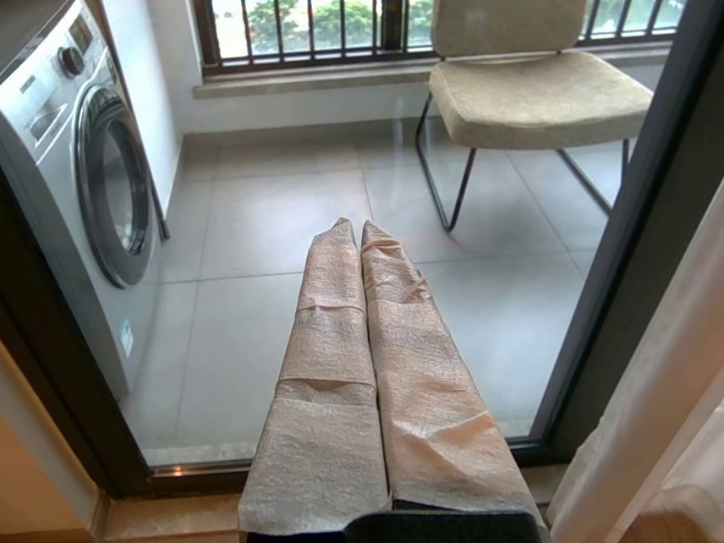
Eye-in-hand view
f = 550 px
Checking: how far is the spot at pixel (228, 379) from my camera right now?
roughly 1.23 m

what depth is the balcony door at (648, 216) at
roughly 0.71 m

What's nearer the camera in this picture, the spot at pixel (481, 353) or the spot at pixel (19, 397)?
the spot at pixel (19, 397)

